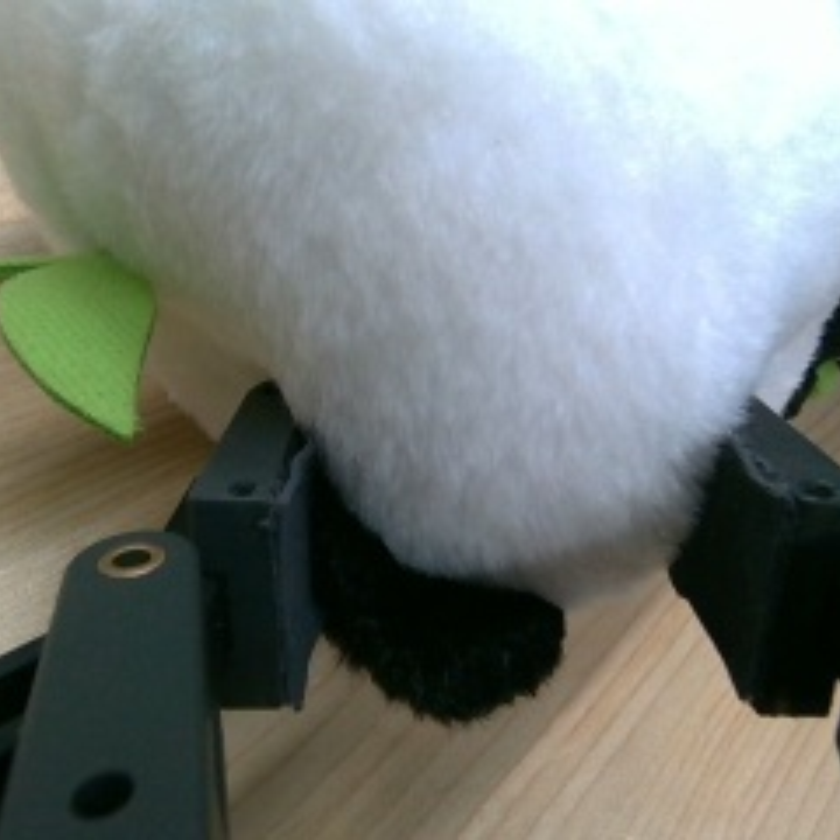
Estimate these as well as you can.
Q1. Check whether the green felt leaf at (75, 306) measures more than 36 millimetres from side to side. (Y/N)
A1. N

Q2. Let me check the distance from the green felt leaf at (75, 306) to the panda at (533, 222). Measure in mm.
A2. 53 millimetres

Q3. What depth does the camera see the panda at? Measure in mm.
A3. 71 millimetres

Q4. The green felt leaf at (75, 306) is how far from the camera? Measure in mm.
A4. 87 millimetres

